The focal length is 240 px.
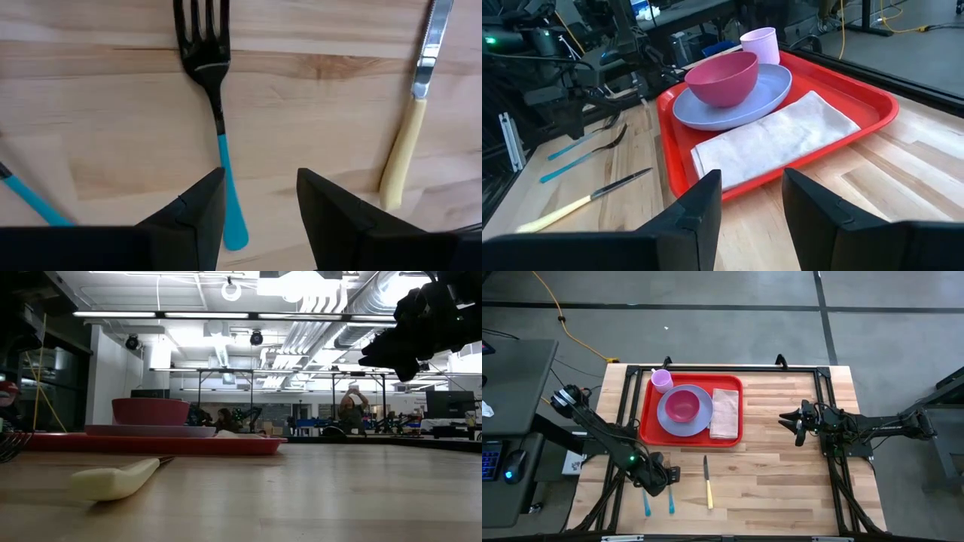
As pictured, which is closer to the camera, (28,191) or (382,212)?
(382,212)

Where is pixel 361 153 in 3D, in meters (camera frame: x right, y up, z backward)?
(0.101, -0.013, -0.205)

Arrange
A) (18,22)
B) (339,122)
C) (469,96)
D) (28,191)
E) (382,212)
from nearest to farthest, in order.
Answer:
(382,212), (18,22), (28,191), (339,122), (469,96)

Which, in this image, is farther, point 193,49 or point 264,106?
point 264,106

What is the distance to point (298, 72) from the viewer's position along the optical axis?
15.1 centimetres

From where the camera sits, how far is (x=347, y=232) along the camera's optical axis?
0.206ft

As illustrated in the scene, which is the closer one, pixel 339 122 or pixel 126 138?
pixel 126 138

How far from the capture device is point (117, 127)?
13.2 cm

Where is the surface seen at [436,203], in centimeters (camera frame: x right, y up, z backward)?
(23.5, -7.9, -29.2)

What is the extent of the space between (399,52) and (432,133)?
0.104 meters

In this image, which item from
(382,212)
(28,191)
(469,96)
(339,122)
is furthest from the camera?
(469,96)

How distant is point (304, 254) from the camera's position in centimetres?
25.3

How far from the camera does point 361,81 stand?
16.9 centimetres

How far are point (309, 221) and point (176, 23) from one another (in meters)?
0.106

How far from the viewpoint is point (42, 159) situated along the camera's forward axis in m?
0.127

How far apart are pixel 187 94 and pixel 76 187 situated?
0.277 feet

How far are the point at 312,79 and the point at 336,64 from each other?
1.8 centimetres

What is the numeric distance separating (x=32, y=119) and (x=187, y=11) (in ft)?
0.300

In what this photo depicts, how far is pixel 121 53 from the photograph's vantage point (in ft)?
0.379

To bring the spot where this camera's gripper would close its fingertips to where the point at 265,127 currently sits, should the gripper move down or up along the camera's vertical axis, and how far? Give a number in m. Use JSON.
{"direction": "up", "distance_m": 0.026}

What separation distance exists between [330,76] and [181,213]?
13.4 centimetres

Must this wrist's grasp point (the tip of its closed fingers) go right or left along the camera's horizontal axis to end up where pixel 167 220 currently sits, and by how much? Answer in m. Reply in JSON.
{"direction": "left", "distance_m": 0.029}

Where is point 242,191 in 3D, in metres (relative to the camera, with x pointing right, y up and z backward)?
(0.000, -0.040, -0.183)

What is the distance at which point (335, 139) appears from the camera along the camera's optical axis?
188mm

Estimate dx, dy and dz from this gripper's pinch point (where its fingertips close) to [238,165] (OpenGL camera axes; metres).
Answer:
(-0.013, 0.000, -0.061)

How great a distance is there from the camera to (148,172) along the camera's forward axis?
151 mm

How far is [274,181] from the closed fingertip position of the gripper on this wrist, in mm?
81
